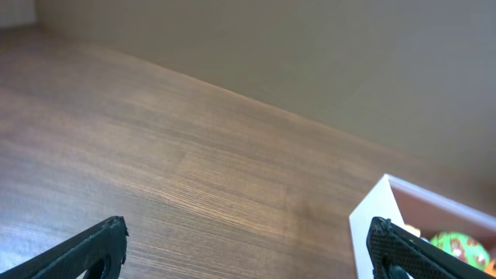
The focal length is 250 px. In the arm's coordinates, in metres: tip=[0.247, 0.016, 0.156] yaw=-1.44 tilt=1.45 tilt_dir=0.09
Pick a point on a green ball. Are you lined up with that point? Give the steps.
Green ball: at (453, 242)
Spot straight below the gripper: below the image
Gap right in the image ≈ 0.315 m
Gap up in the image ≈ 0.131 m
Image right, in the arm's axes = (cos(yaw), sin(yaw)) = (cos(-1.44), sin(-1.44)) = (0.130, -0.991)
Image up, in the arm's axes = (-sin(yaw), cos(yaw)) = (0.991, 0.130)
Move = gap right × image right + gap up × image up = 0.315 × (0.130, -0.991) + 0.131 × (0.991, 0.130) = (0.171, -0.295) m
Goal = tip + move = (0.247, 0.016) + (0.171, -0.295) = (0.418, -0.279) m
Distance to move = √(0.171² + (-0.295)²) = 0.341 m
Lined up (within 0.02 m)? 0.341 ≥ 0.02, so no
